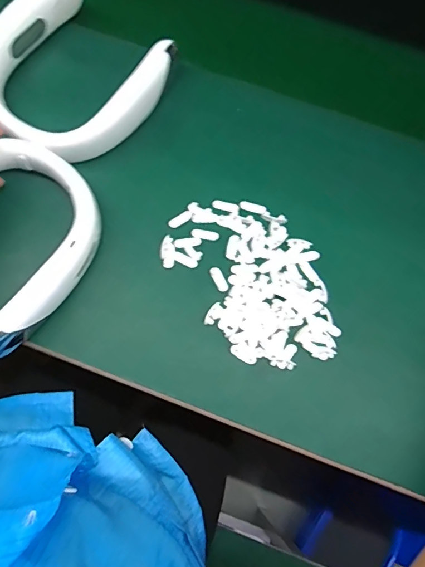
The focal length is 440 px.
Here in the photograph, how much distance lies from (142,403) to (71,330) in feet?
0.873

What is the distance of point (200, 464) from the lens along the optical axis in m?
0.651

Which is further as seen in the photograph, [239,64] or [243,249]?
[239,64]

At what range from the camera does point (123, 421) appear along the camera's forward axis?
0.667 metres

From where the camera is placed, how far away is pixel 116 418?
66.6 centimetres

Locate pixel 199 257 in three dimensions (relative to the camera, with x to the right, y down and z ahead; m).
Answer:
(-0.015, -0.029, 0.487)

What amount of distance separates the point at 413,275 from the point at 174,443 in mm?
412

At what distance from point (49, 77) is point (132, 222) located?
269 millimetres

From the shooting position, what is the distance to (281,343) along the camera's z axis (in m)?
0.466

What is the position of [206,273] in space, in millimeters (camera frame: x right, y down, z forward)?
(-7, -11, 481)

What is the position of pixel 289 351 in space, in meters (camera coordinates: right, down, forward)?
(0.080, 0.071, 0.465)

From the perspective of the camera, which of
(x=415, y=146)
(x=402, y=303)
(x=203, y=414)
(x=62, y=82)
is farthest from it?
(x=62, y=82)

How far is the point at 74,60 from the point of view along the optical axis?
0.595 meters

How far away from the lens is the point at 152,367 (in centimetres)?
45.9

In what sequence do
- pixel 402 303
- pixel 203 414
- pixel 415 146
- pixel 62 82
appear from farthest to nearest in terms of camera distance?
pixel 62 82 → pixel 415 146 → pixel 402 303 → pixel 203 414

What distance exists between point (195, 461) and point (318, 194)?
16.51 inches

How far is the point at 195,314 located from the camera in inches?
18.37

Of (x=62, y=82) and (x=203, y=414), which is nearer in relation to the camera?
(x=203, y=414)

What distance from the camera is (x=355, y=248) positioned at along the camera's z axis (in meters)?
0.510

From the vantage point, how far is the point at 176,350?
46.3cm

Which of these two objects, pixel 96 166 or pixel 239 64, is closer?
pixel 96 166

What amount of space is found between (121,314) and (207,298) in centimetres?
9.4

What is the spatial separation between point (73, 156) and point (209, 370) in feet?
0.912
